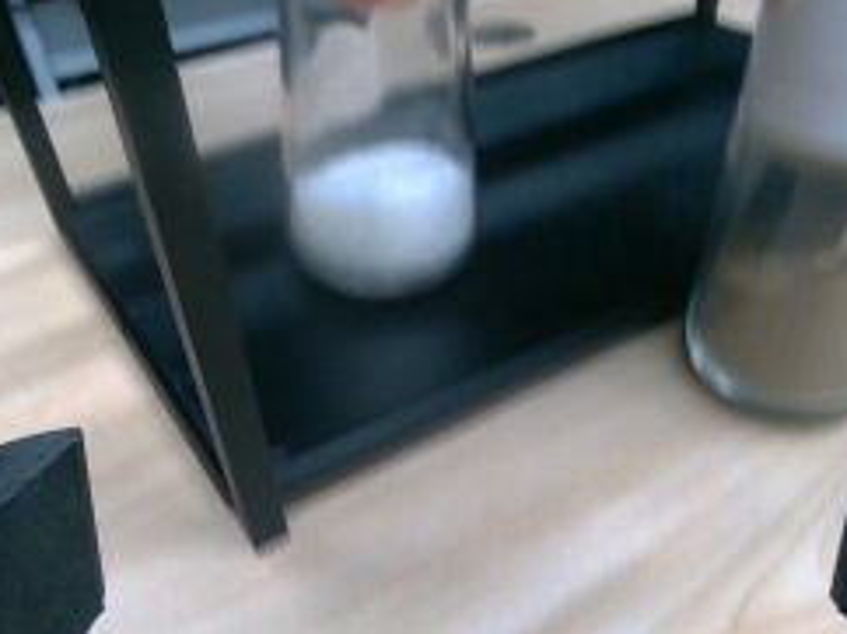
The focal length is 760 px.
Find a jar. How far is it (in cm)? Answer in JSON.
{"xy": [376, 54], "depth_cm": 20.5}
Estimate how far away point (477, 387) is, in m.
0.219
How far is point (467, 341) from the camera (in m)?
0.239
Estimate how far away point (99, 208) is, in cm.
31.2
